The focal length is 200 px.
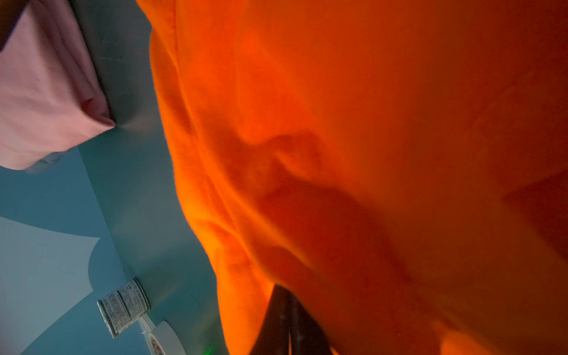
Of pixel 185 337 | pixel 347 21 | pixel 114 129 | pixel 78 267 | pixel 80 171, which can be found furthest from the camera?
pixel 78 267

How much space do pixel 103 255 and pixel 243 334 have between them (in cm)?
60.2

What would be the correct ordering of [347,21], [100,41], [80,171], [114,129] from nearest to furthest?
1. [347,21]
2. [100,41]
3. [114,129]
4. [80,171]

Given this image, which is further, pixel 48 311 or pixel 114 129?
pixel 48 311

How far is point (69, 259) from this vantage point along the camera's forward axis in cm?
46.2

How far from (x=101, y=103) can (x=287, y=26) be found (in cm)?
25.0

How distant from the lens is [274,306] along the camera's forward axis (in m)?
0.070

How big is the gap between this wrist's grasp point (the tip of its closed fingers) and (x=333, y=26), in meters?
0.098

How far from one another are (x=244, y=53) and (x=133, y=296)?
526mm

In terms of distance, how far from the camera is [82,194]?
44.4 centimetres

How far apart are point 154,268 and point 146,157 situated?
0.646 ft

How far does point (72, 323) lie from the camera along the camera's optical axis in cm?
49.3

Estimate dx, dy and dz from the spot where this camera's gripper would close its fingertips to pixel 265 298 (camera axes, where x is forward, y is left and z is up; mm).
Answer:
(9, 8, -13)

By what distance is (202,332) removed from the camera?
247mm

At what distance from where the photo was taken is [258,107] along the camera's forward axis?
0.247 feet

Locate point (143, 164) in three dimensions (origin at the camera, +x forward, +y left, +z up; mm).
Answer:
(209, 148, 4)

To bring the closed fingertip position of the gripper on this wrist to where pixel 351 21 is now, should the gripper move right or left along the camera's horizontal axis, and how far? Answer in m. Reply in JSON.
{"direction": "right", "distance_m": 0.021}

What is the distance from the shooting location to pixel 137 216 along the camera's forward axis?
0.925ft

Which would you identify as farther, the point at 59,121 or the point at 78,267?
the point at 78,267

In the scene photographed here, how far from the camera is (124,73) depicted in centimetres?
17.5

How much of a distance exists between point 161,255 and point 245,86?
27.2 centimetres

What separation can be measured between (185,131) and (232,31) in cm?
5.2

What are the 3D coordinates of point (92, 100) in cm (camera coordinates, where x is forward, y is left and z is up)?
(20.8, 20.1, 6.6)

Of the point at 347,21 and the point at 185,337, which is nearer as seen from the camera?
the point at 347,21

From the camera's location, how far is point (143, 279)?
0.382 m

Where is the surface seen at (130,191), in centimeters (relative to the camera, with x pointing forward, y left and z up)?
(26.8, 20.8, -2.9)

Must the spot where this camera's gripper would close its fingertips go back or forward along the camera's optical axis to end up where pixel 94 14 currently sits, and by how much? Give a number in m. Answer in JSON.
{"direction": "forward", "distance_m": 0.081}
